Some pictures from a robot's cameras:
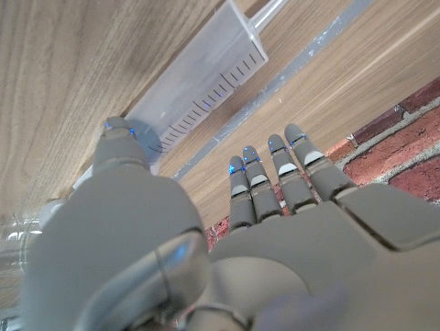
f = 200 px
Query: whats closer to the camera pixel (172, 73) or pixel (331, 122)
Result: Pixel (172, 73).
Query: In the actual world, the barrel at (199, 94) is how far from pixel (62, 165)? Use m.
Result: Approximately 0.196 m.
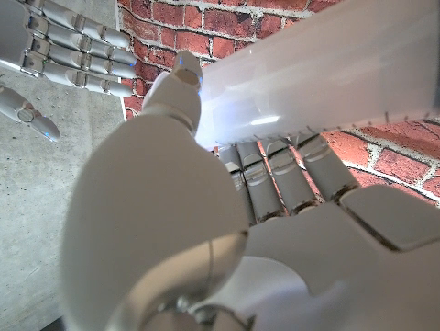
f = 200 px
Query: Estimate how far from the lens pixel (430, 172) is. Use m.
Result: Approximately 0.350 m.
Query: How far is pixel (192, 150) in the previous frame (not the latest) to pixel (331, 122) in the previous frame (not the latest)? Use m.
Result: Approximately 0.249 m.
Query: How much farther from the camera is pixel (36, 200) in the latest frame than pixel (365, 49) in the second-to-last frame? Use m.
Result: 0.662 m.
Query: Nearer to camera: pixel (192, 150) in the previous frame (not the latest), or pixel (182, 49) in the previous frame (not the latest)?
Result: Pixel (182, 49) in the previous frame (not the latest).
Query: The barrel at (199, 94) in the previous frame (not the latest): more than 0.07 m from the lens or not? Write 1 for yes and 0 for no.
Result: 1
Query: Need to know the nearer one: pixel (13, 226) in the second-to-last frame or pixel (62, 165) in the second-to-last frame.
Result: Pixel (62, 165) in the second-to-last frame.
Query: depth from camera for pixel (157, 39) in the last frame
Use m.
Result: Approximately 0.869 m.
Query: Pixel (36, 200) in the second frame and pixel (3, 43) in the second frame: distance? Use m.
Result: Approximately 0.844 m.
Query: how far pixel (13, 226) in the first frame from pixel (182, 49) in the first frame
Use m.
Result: Approximately 0.339 m.
